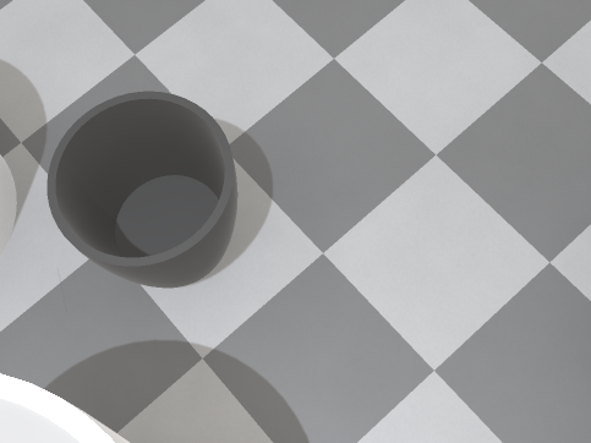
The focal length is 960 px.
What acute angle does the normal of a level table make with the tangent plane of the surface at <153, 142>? 9°
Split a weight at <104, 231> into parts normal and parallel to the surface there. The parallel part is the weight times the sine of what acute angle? 78°
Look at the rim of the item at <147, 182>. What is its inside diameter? 0.045 m
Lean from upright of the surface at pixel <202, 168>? 12°
